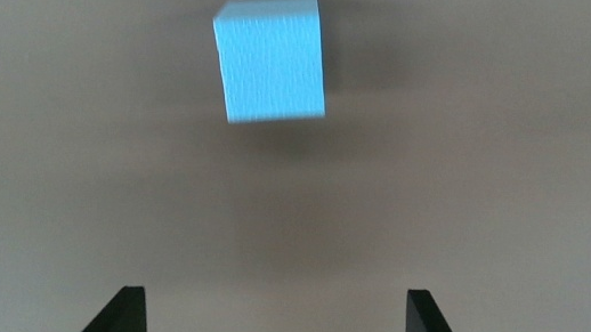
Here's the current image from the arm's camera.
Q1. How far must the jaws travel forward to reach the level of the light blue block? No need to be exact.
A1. 9 cm.

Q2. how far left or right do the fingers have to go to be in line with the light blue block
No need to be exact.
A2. Left 1 cm.

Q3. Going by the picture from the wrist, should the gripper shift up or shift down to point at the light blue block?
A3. Up.

